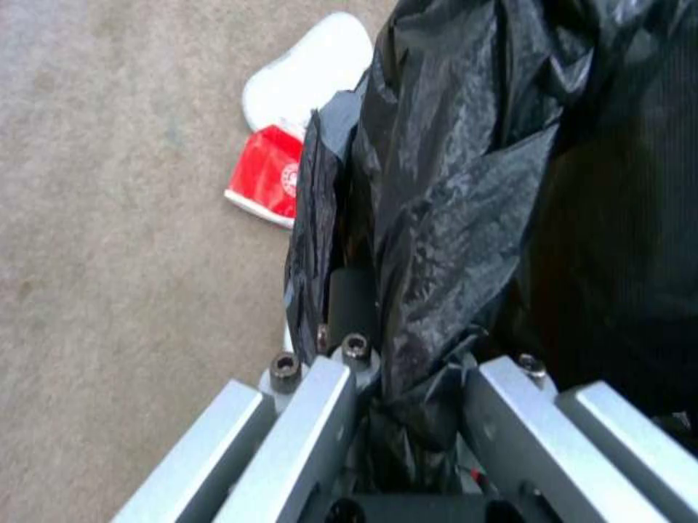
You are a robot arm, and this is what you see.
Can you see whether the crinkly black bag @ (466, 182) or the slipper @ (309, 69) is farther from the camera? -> The slipper.
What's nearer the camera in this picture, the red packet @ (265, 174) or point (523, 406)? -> Point (523, 406).
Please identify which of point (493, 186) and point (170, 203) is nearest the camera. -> Point (493, 186).
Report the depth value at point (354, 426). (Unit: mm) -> 93 mm.
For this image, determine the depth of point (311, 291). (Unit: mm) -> 134 mm.
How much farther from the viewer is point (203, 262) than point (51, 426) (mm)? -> 95 mm.
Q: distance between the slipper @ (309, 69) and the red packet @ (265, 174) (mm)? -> 171 mm.
